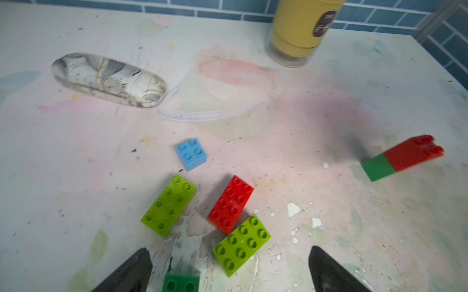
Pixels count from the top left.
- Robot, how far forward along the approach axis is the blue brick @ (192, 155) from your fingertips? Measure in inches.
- 5 inches
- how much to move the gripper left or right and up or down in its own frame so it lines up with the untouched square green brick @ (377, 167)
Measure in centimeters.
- right 23 centimeters, then down 4 centimeters
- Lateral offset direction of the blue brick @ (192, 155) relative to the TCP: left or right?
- left
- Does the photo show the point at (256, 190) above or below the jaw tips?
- above
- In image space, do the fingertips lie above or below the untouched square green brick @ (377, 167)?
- below
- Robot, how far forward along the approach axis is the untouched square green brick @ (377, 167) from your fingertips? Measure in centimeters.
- 15 centimeters
